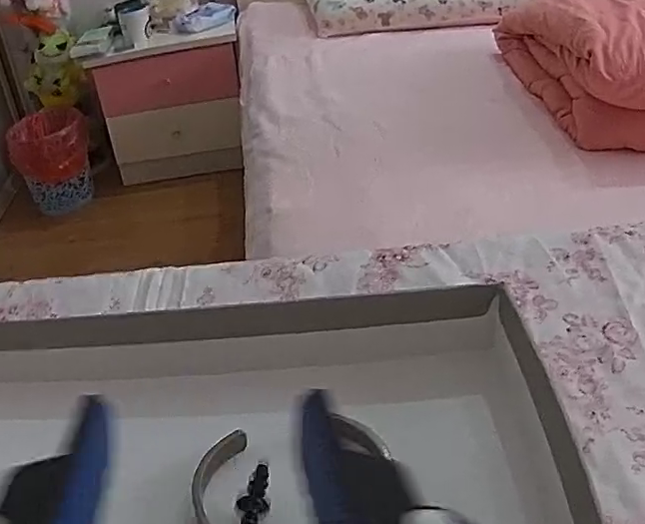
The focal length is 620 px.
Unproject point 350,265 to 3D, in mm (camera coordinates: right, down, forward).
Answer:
(14, 2, 303)

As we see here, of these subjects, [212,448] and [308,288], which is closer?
[212,448]

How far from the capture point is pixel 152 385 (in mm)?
237

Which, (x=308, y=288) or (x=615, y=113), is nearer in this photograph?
(x=308, y=288)

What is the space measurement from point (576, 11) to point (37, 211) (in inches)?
65.65

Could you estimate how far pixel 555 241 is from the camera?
307 millimetres

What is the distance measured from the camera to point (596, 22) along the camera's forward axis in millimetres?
946

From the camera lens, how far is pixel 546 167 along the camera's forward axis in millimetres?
977

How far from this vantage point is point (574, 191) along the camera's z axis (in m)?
0.916

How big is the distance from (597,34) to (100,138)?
5.144 feet

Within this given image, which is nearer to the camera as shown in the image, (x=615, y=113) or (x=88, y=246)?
(x=615, y=113)

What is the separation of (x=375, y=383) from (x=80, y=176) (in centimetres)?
175.9

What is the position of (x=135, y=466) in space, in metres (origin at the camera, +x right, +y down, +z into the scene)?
(-0.066, 0.075, 0.208)

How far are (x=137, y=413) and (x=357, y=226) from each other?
677 mm

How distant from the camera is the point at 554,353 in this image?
246 millimetres

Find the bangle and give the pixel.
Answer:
(217, 505)

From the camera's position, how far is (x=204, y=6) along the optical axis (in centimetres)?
184.0

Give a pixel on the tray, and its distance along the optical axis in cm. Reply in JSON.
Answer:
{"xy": [525, 345], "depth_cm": 21.1}

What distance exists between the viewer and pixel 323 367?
240 millimetres
